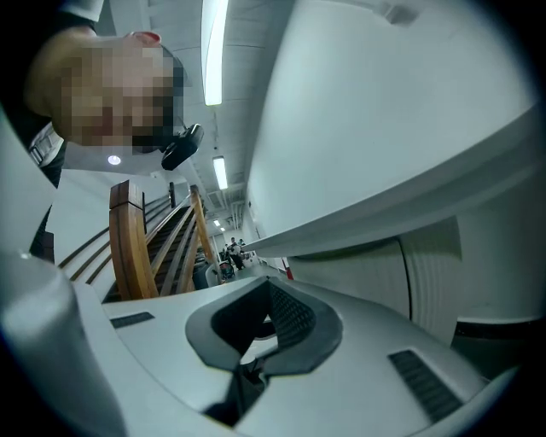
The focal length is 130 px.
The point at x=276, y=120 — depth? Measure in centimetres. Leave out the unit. 112.9
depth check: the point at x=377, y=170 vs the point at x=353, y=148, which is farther point at x=353, y=148
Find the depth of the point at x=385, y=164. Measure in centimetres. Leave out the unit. 42.8
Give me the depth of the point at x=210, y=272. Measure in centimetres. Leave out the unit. 179.2
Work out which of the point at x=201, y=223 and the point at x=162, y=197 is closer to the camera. point at x=201, y=223
